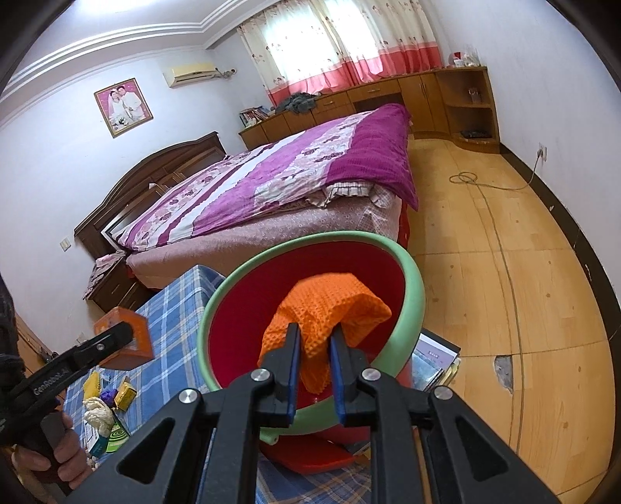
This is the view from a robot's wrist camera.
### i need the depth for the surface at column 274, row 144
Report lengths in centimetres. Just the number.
213.0

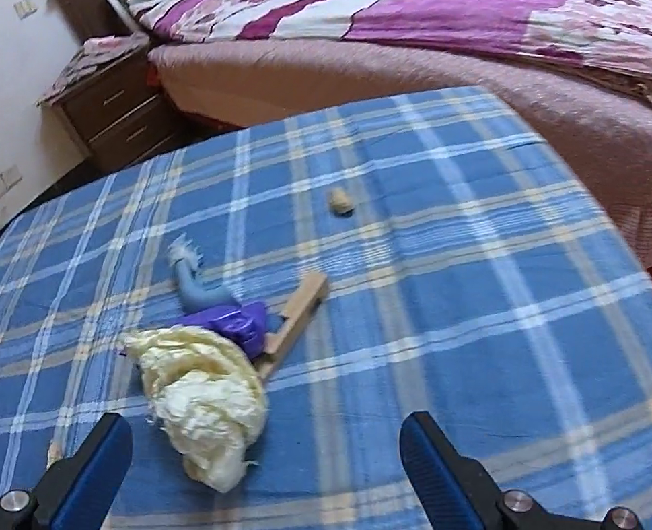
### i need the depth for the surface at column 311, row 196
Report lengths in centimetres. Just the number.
28.7

